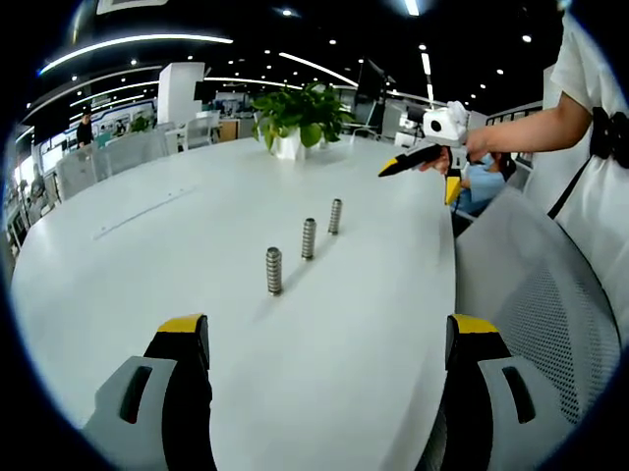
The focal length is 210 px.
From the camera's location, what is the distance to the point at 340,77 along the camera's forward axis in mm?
4879

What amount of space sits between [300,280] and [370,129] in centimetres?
189.0

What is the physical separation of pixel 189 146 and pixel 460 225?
3.23 metres

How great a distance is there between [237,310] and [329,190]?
0.37m

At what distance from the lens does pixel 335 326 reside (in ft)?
0.63

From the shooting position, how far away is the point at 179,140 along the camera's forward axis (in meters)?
2.31

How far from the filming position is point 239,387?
124 millimetres

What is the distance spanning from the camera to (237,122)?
394.9cm

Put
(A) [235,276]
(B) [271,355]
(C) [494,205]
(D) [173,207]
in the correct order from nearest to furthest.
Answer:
(B) [271,355]
(A) [235,276]
(C) [494,205]
(D) [173,207]

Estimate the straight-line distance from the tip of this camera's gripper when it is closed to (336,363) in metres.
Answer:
0.07

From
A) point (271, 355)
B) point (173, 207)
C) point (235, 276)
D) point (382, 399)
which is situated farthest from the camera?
point (173, 207)

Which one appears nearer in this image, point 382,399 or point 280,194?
point 382,399

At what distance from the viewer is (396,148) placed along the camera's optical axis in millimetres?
1480

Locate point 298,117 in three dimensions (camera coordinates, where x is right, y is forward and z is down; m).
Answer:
(-0.078, 0.596, -0.360)

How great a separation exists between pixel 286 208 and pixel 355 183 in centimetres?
25.5

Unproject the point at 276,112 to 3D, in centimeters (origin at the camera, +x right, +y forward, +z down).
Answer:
(-15.7, 62.0, -40.1)

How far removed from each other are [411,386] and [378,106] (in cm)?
209.0

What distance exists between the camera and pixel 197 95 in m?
2.60

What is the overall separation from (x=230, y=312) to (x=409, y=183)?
0.65 meters

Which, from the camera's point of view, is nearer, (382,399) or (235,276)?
(382,399)

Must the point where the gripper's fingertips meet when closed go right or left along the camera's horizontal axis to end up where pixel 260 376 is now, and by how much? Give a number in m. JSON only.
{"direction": "left", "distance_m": 0.056}

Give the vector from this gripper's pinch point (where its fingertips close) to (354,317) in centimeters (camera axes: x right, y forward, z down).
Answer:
(3.0, 8.9, 3.5)

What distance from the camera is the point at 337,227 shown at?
0.33 metres

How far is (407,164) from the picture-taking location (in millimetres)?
359

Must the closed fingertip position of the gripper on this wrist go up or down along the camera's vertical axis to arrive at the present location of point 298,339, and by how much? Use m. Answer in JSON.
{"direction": "down", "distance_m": 0.045}

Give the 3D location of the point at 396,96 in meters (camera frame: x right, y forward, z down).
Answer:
(2.156, 4.902, -3.883)
